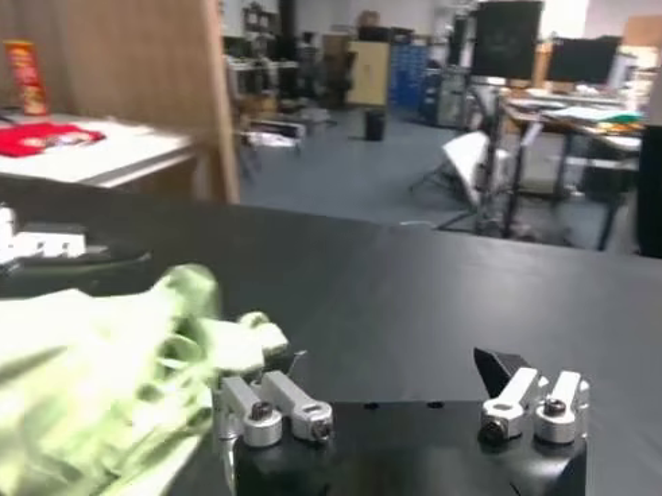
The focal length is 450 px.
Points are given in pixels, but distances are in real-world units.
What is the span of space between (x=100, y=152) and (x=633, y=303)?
3.518 ft

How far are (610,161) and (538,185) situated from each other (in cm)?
58.8

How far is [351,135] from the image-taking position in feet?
17.807

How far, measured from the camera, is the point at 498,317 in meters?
0.433

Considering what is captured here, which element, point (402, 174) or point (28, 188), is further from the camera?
point (402, 174)

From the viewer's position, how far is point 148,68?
60.71 inches

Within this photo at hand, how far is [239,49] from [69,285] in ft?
15.209

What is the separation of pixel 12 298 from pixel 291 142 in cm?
445.2

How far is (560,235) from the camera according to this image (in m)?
2.688

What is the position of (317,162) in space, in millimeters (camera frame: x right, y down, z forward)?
(-118, -804, 4233)

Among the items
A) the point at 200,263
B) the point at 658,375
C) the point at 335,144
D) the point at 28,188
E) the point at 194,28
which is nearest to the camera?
the point at 658,375

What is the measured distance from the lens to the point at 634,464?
27.4 cm

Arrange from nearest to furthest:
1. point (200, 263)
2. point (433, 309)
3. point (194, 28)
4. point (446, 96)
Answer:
point (433, 309), point (200, 263), point (194, 28), point (446, 96)

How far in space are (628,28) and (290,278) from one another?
22.843ft

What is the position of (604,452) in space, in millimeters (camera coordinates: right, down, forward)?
(187, 140, 284)

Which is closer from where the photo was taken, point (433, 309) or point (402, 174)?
point (433, 309)

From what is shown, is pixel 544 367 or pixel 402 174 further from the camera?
pixel 402 174

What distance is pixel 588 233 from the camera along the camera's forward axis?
269.6 centimetres

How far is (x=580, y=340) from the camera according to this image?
0.396 metres

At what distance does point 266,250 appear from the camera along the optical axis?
57.7 centimetres

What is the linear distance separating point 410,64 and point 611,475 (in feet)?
24.076

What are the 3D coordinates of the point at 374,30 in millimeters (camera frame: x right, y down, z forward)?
(661, -3290, 6713)

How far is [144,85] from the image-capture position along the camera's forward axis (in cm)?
156.6
